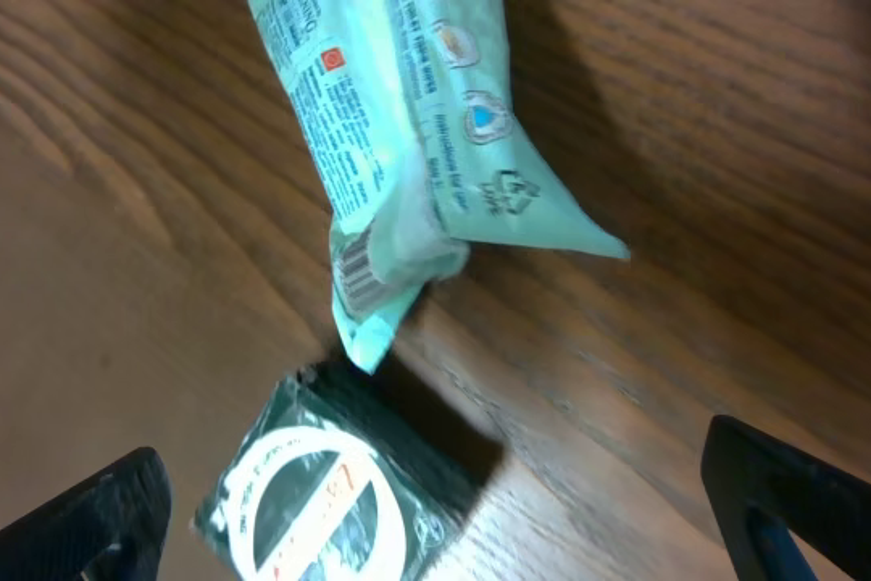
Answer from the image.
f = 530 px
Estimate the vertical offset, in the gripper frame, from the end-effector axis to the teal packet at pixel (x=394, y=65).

The gripper should go 6.8 cm up.

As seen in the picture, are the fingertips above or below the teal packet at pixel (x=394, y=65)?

The fingertips appear below the teal packet at pixel (x=394, y=65) in the picture.

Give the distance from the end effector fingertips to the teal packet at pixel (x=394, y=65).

It's 9.3 cm.

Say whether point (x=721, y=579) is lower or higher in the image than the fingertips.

In the image, point (x=721, y=579) appears lower than the fingertips.

